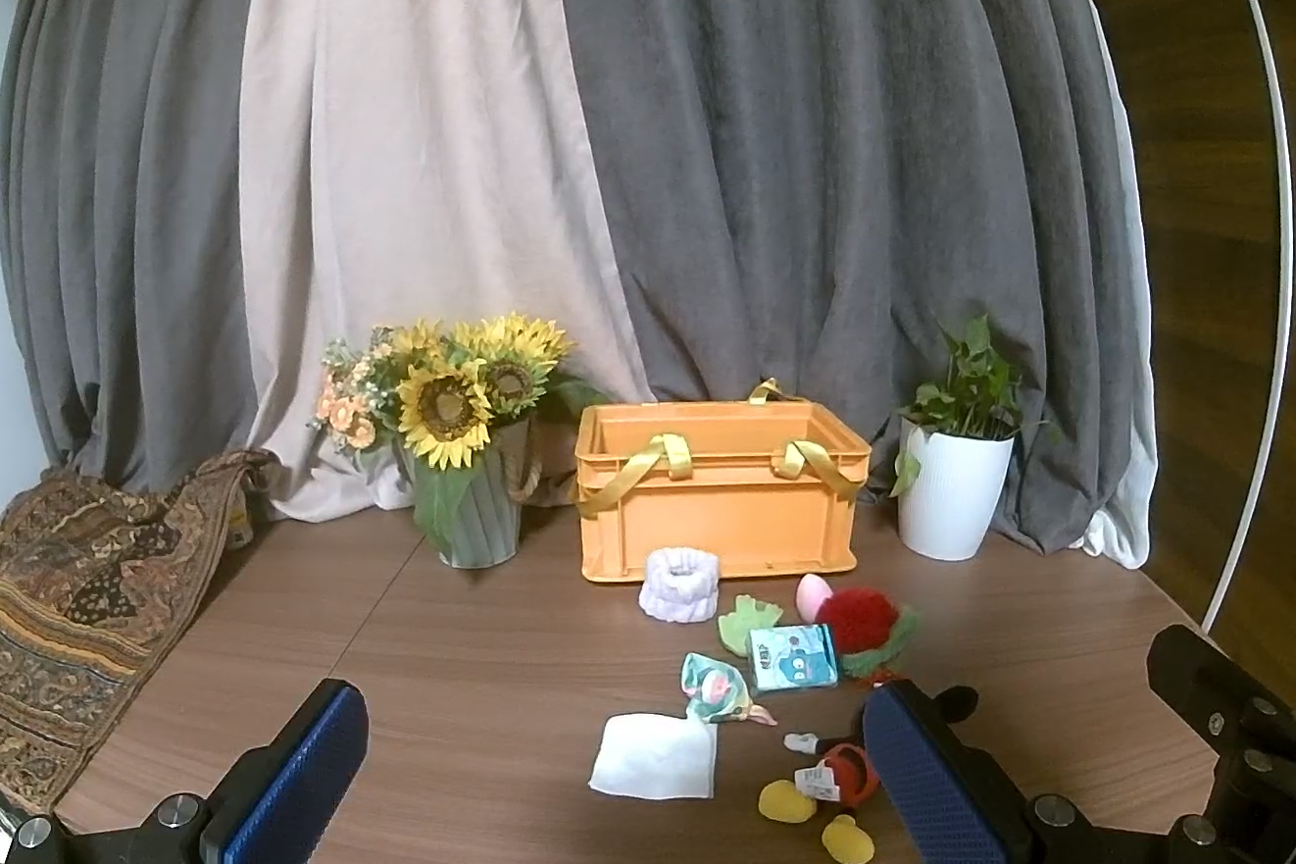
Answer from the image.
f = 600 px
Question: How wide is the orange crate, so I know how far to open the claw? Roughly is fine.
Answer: 0.29 m

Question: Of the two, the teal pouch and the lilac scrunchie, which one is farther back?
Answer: The lilac scrunchie

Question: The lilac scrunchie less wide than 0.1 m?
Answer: Yes

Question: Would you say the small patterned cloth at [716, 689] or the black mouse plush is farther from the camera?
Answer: The small patterned cloth

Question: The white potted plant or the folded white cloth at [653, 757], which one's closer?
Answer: The folded white cloth

